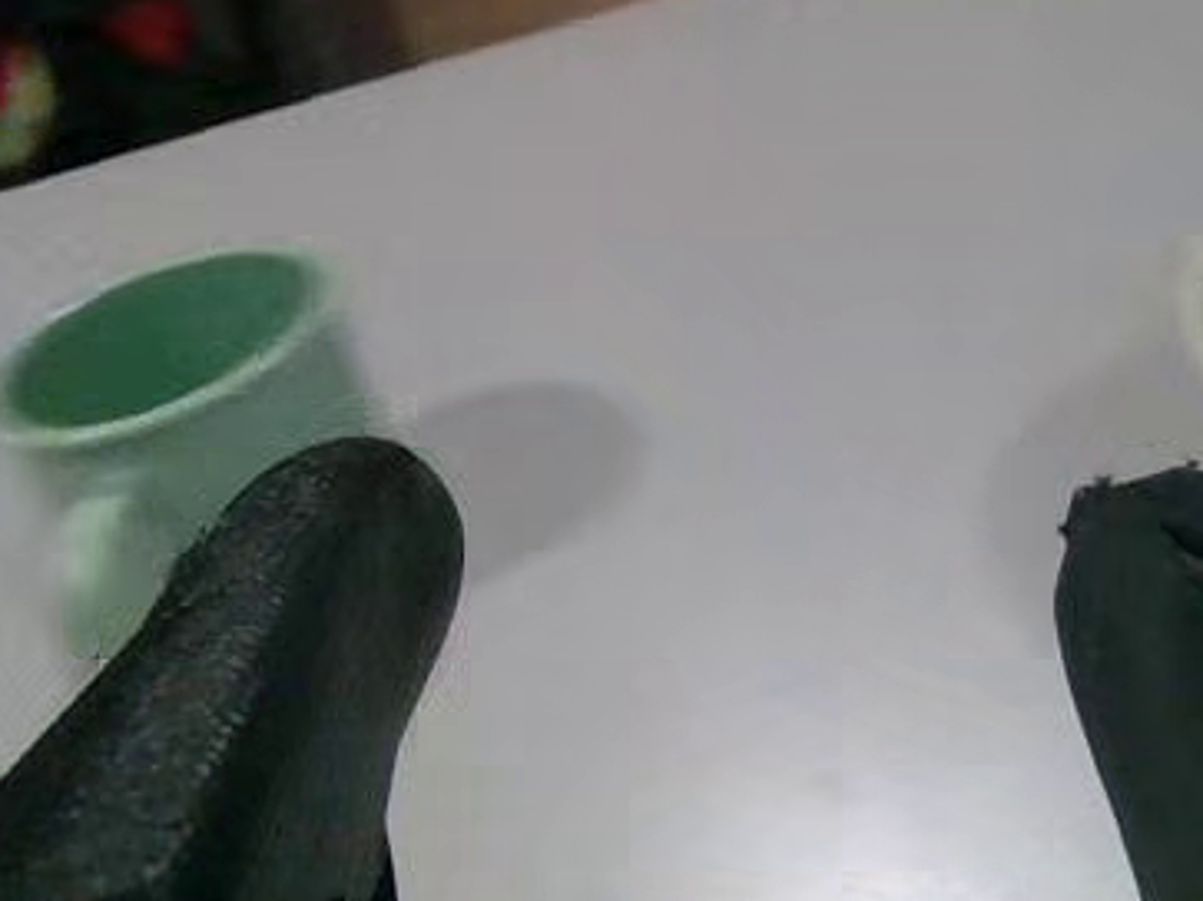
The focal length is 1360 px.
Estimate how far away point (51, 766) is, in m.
0.07
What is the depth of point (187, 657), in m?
0.07
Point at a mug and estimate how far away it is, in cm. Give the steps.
Location: (147, 452)
Endpoints: (45, 492), (362, 385)
Size in pixels = sqrt((362 - 45)^2 + (492 - 385)^2) = 335 px
Actual size ≈ 7.5 cm
Distance = focal length * actual size / size in pixels = 1360 * 7.5 / 335 = 30.4 cm
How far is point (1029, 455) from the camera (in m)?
0.34
